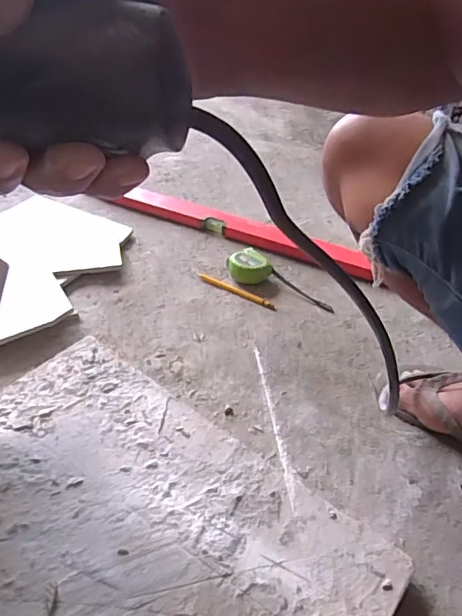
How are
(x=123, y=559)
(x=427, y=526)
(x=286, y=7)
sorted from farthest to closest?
(x=427, y=526) → (x=123, y=559) → (x=286, y=7)

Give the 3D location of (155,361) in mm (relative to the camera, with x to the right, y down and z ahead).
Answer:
(-102, 74, 720)

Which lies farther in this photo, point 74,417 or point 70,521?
point 74,417

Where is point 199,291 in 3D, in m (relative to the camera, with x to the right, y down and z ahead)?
(-0.050, -0.025, 0.835)

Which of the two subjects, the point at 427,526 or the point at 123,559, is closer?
the point at 123,559

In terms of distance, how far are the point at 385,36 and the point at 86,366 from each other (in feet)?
1.69

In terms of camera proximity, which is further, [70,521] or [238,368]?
[238,368]

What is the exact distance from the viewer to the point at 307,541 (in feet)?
1.66

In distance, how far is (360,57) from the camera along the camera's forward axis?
0.30 metres

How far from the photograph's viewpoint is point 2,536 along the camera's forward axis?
0.50m

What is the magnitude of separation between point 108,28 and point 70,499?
0.48 m

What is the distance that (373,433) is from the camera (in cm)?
64.0

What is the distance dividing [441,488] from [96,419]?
0.40 meters

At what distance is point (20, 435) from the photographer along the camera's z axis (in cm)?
59.0

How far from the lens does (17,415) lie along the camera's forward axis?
610mm

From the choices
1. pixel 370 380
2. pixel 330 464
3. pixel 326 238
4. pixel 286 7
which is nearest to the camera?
pixel 286 7

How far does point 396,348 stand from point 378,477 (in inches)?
8.88

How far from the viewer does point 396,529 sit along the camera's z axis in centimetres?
54.7

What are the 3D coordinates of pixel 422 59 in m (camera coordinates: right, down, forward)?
(0.116, -0.150, 0.320)

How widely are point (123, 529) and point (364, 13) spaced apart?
471 mm

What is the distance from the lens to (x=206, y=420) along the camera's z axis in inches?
24.68

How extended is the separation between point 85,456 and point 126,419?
0.06 metres

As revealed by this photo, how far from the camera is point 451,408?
617 millimetres
